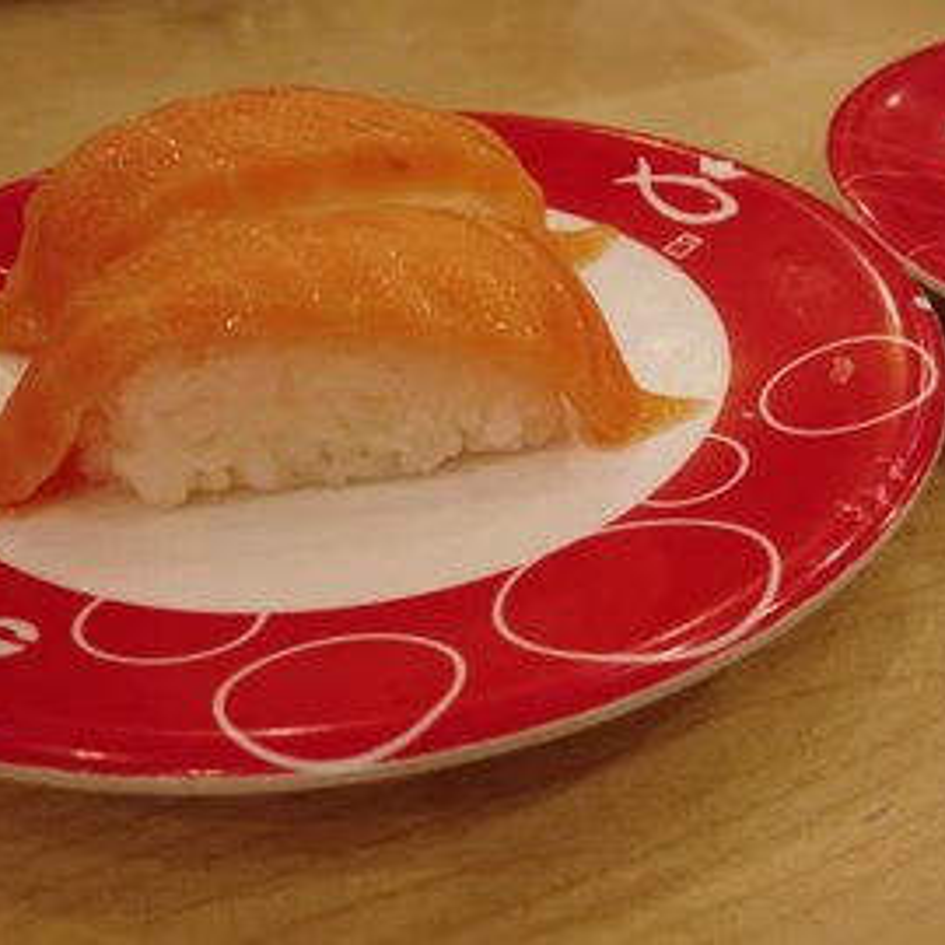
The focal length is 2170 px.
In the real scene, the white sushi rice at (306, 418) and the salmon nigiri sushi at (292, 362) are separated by 7mm, point to point.
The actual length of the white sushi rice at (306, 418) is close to 55mm.
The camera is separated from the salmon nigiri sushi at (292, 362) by 246mm.
